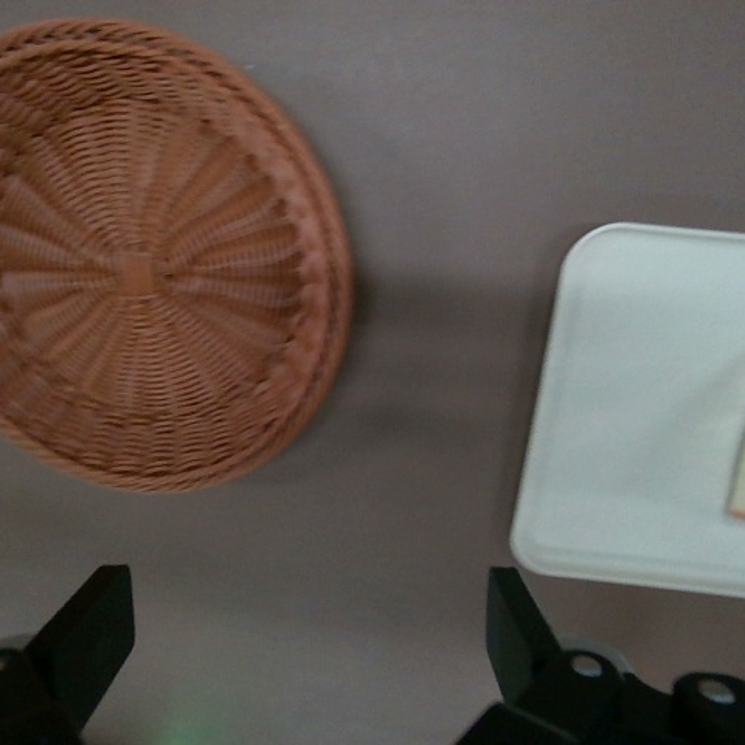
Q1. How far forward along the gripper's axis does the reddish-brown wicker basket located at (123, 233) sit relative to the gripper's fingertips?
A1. About 265 mm.

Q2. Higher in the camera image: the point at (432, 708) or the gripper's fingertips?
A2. The gripper's fingertips are higher in the camera image.

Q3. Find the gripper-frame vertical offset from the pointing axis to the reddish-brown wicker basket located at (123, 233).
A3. Estimate: 110 mm up.

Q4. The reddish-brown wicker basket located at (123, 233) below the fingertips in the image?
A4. No.

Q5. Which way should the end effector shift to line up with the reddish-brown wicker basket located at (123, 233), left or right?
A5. Going by the photo, left.

